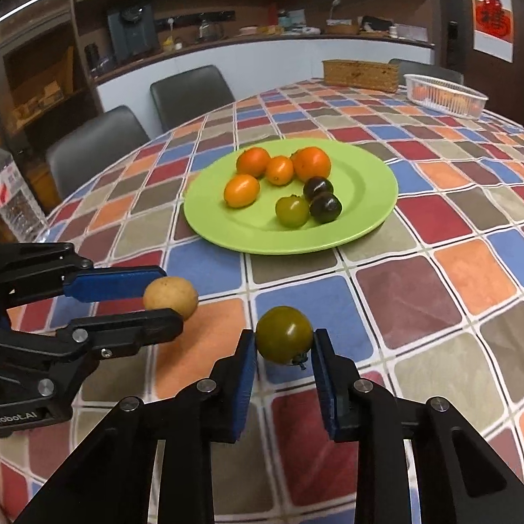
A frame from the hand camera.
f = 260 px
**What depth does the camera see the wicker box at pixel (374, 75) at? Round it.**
25 in

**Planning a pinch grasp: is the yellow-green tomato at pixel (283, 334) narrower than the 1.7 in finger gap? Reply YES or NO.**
YES

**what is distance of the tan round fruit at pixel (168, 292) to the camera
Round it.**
5 in

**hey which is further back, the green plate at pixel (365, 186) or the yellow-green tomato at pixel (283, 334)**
the green plate

